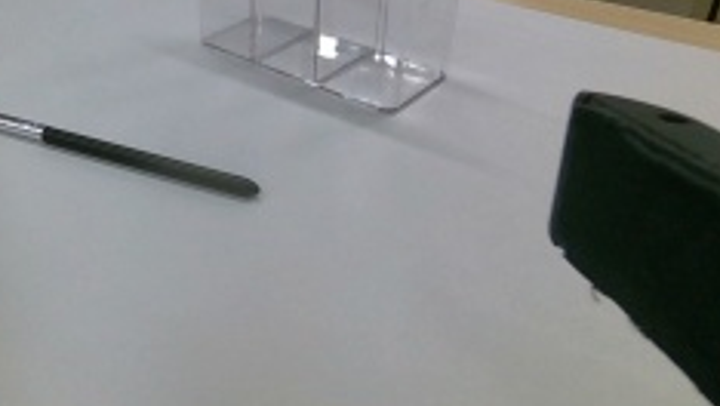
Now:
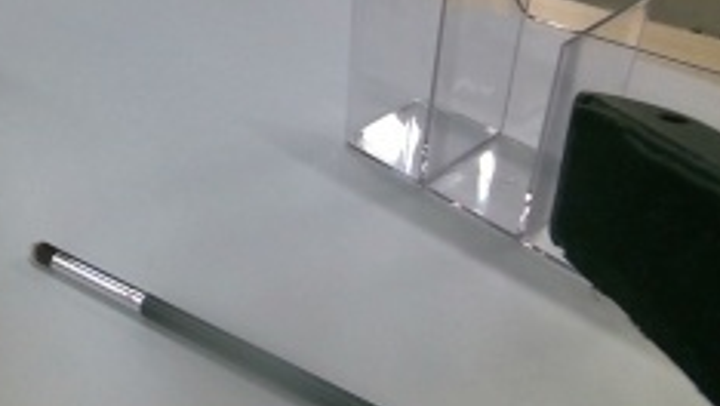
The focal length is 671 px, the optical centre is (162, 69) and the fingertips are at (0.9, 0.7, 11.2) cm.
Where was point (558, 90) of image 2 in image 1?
out of view
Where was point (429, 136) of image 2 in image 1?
[258, 32]
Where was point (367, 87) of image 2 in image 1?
out of view
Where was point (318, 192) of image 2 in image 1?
[178, 71]
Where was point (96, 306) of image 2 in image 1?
[9, 140]
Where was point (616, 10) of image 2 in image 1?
out of view
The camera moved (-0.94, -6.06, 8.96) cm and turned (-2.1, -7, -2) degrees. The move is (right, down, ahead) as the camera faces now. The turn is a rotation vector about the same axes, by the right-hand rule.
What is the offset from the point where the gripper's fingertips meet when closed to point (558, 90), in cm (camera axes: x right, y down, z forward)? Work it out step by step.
Same point in image 1: out of view, so can't triangulate
Depth by eye ≈ 20.3 cm
Right of the camera = (x − centre x) × depth ÷ focal length = (558 − 162) × 20.3 ÷ 671 = 12.0 cm
Down from the camera = (y − centre y) × depth ÷ focal length = (90 − 69) × 20.3 ÷ 671 = 0.6 cm
Offset = (right, down, depth) − fingertips = (12.0, 0.6, 20.3) − (0.9, 0.7, 11.2) = (11.1, -0.1, 9.1) cm
Would the fingertips close on that exact spot? no
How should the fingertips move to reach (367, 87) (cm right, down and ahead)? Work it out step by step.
Same point in image 1: out of view, so can't triangulate
Depth by eye ≈ 27.4 cm
Right of the camera = (x − centre x) × depth ÷ focal length = (367 − 162) × 27.4 ÷ 671 = 8.4 cm
Down from the camera = (y − centre y) × depth ÷ focal length = (87 − 69) × 27.4 ÷ 671 = 0.7 cm
Offset = (right, down, depth) − fingertips = (8.4, 0.7, 27.4) − (0.9, 0.7, 11.2) = (7.5, 0.0, 16.2) cm
Would the fingertips close on that exact spot? no
